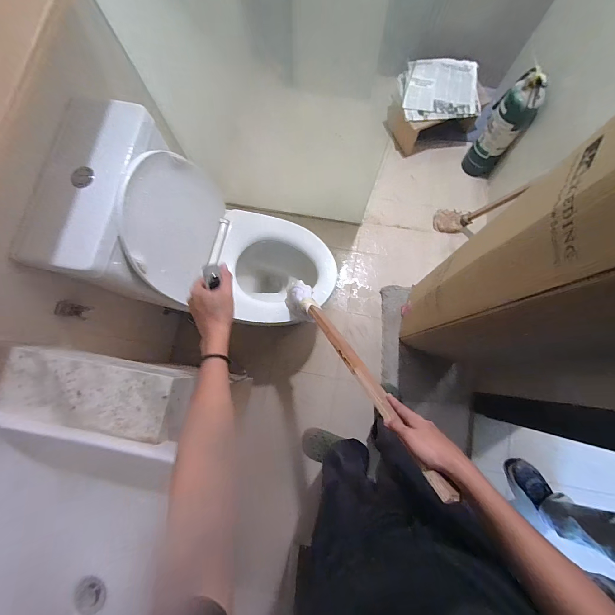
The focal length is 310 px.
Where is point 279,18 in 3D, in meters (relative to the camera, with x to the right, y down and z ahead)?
(-0.141, -1.440, 1.523)

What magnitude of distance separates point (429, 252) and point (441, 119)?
62.5cm

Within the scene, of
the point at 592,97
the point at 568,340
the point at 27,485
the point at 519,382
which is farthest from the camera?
the point at 592,97

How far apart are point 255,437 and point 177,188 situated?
3.306 ft

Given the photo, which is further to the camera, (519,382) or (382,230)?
(382,230)

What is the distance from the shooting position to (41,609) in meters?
0.512

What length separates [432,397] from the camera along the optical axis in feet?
4.416

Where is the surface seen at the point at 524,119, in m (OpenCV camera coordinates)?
(0.869, -0.755, 1.225)

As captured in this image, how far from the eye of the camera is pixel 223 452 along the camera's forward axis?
37.5 centimetres

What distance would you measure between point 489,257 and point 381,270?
79.7cm

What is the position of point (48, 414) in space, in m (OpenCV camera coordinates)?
(-0.443, 0.183, 0.524)

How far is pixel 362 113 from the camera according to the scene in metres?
1.713

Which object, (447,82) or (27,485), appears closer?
(27,485)

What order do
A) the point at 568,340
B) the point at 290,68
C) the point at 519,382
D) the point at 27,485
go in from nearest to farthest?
the point at 27,485 < the point at 568,340 < the point at 519,382 < the point at 290,68

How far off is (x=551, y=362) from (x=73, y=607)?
1200 millimetres

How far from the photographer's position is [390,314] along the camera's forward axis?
141.2 centimetres

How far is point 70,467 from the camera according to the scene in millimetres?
547

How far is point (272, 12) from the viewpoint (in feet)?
4.944

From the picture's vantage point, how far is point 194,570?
0.295m

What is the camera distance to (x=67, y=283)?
75.9cm

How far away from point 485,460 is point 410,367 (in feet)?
1.521

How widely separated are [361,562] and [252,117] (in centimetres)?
208.5

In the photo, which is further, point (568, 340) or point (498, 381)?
point (498, 381)
